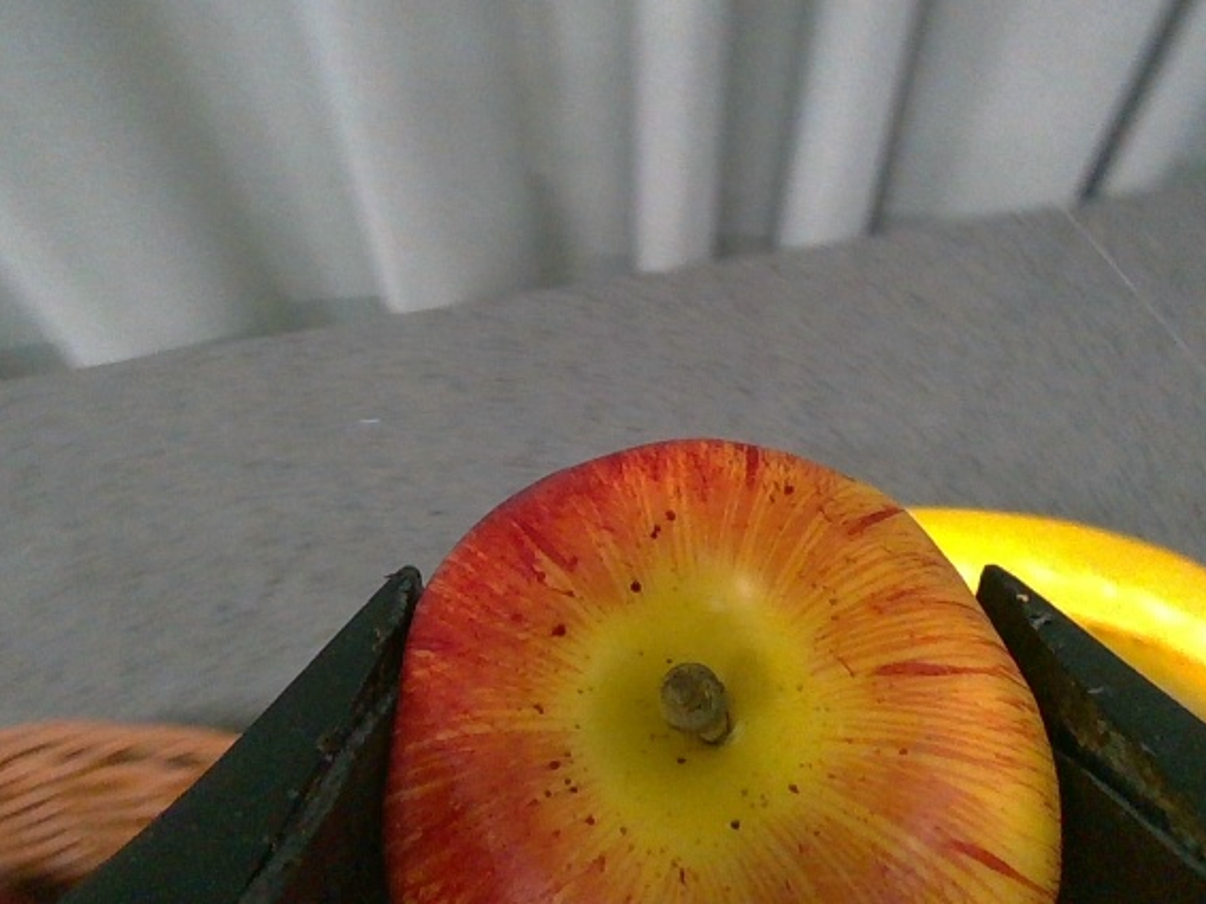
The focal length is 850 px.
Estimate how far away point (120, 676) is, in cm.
28.0
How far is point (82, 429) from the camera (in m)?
0.350
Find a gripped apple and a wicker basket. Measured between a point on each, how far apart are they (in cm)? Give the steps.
Gripped apple: at (702, 674), depth ≈ 7.5 cm
Wicker basket: at (35, 802), depth ≈ 19.1 cm
Offset across the image ≈ 15.3 cm
Depth offset = 19.1 − 7.5 = 11.6 cm
Total distance = √(offset across the image² + depth offset²) = √(15.3² + 11.6²) = 19.2 cm
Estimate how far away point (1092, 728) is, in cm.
7.3
